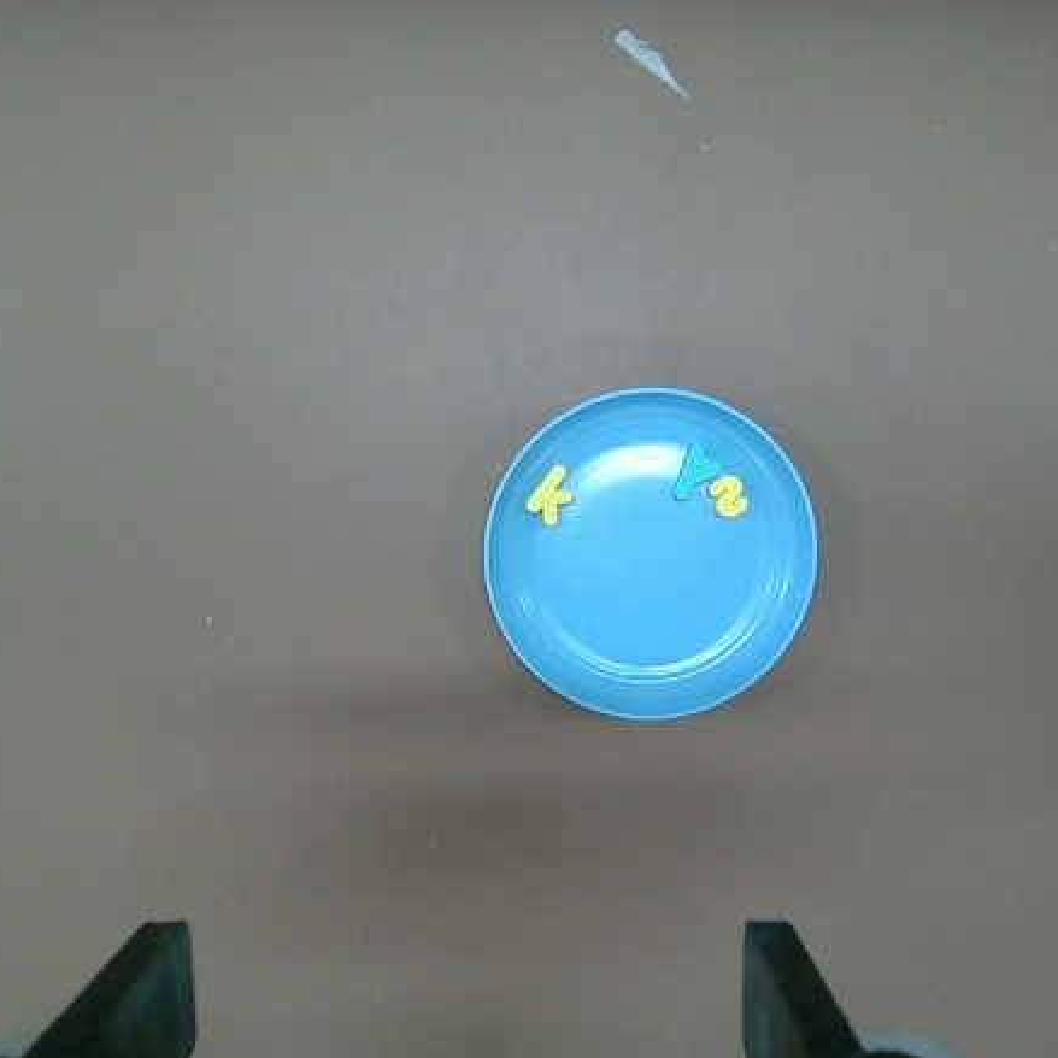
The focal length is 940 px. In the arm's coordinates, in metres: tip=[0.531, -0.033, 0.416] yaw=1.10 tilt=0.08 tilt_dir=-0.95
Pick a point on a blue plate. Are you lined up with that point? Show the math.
Blue plate: pixel (649, 529)
Spot straight below the gripper: (537, 587)
Offset right in the image: about 0.068 m
Offset up in the image: about 0.034 m
Image right, in the arm's axes = (cos(yaw), sin(yaw)) = (cos(1.10), sin(1.10)) = (0.454, 0.891)
Image up, in the arm's axes = (-sin(yaw), cos(yaw)) = (-0.891, 0.454)
Move = offset right * image right + offset up * image up = 0.068 * (0.454, 0.891) + 0.034 * (-0.891, 0.454) = (0.001, 0.076) m
Target = tip + move = (0.531, -0.033) + (0.001, 0.076) = (0.532, 0.043) m
Length of the move = sqrt(0.001^2 + 0.076^2) = 0.076 m
Lined up (within 0.02 m)? 0.076 >= 0.02, so no
